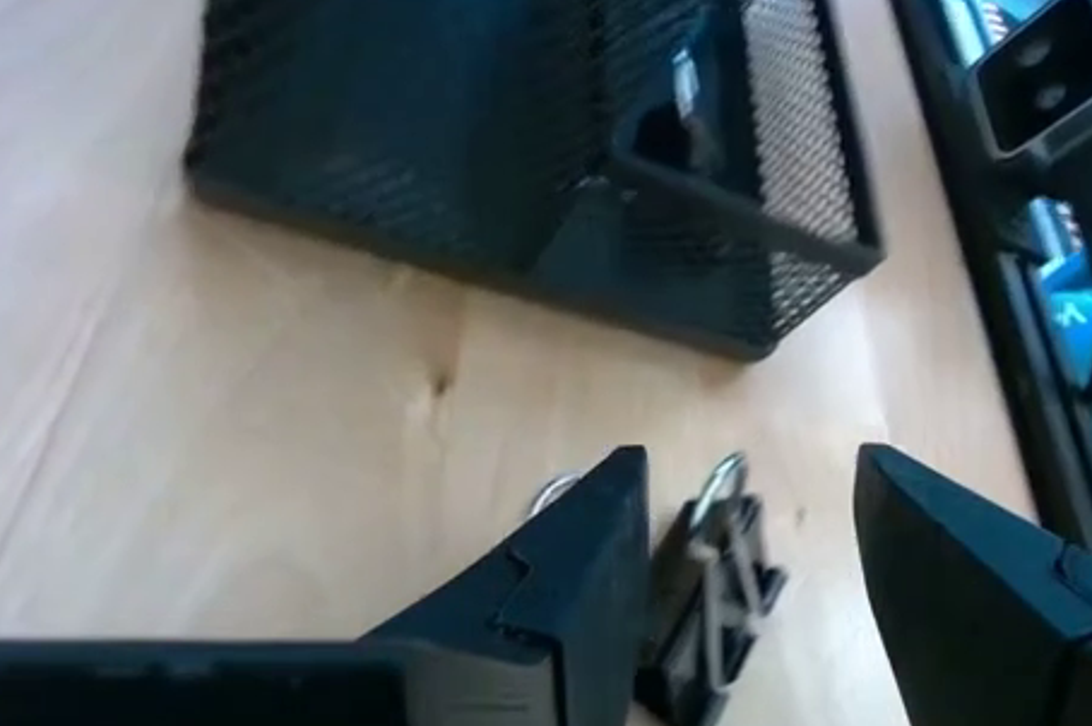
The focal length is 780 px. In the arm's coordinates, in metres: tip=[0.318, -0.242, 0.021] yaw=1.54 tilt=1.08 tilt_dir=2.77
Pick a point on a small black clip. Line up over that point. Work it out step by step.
Small black clip: at (717, 582)
Where the gripper would land: (661, 529)
Offset right in the picture ≈ 0.009 m
Offset up in the picture ≈ -0.008 m
Picture right, in the arm's axes = (cos(yaw), sin(yaw)) = (cos(1.54), sin(1.54)) = (0.031, 1.000)
Picture up, in the arm's axes = (-sin(yaw), cos(yaw)) = (-1.000, 0.031)
Move = offset right · picture right + offset up · picture up = 0.009 · (0.031, 1.000) + (-0.008) · (-1.000, 0.031) = (0.008, 0.009) m
New position = tip + move = (0.318, -0.242) + (0.008, 0.009) = (0.326, -0.233) m
Length of the move = √(0.008² + 0.009²) = 0.012 m
Lined up to begin with (within 0.02 m)? 0.012 < 0.02, so yes
